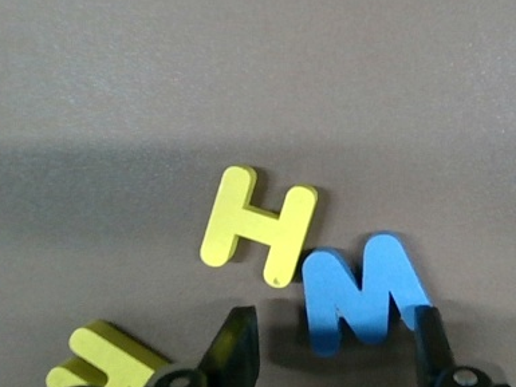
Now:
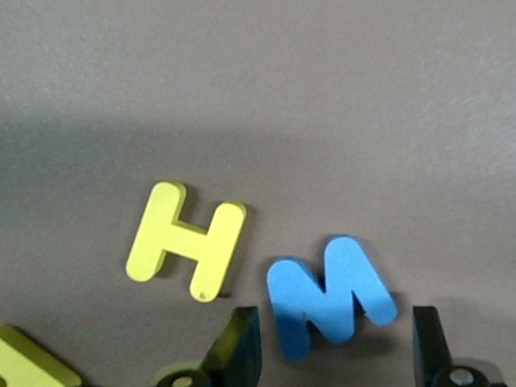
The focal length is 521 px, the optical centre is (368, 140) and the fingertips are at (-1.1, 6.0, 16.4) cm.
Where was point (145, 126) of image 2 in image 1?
[204, 111]
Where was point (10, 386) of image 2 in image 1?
[111, 378]
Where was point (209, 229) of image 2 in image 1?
[281, 213]
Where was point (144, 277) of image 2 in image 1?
[218, 263]
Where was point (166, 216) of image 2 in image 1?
[238, 200]
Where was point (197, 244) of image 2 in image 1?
[269, 228]
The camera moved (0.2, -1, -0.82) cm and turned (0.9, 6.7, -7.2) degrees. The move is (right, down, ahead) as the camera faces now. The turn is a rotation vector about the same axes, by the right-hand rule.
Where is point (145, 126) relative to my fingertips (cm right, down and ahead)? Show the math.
Match in image 1: (204, 111)
Lens distortion: small
With the camera's turn undone = (204, 111) rotated by (-0.9, -6.7, 7.2) degrees = (139, 93)
Disparity in y = 93 - 126 = -33 px
Pixels from centre = 93 - 140 = -47 px
Depth = (focal length * move down - pixels from centre * move ahead) / disparity = (521 * (-1) - (-47) * (-0.82)) / (-33) = (-521 - 38.54) / (-33) = -559.54 / (-33) = 17.0 cm
Right of the camera = (x - centre x) * depth / focal length = (145 - 368) * 17.0 / 521 = -7.3 cm
Down from the camera = (y - centre y) * depth / focal length = (126 - 140) * 17.0 / 521 = -0.5 cm
Offset = (right, down, depth) - fingertips = (-7.3, -0.5, 17.0) - (-1.1, 6.0, 16.4) = (-6.2, -6.5, 0.6) cm
Is that point where the fingertips would close? no
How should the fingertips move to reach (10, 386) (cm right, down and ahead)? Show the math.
Match in image 1: (111, 378)
Lens distortion: small
With the camera's turn undone = (111, 378) rotated by (-0.9, -6.7, 7.2) degrees = (-4, 365)
Disparity in y = 365 - 386 = -21 px
Pixels from centre = 365 - 140 = 225 px
Depth = (focal length * move down - pixels from centre * move ahead) / disparity = (521 * (-1) - 225 * (-0.82)) / (-21) = (-521 - (-184.5)) / (-21) = -336.5 / (-21) = 16.0 cm
Right of the camera: about -11.2 cm
Down from the camera: about 7.7 cm
Offset = (right, down, depth) - fingertips = (-11.2, 7.7, 16.0) - (-1.1, 6.0, 16.4) = (-10.1, 1.7, -0.4) cm
Is that point where the fingertips would close? no
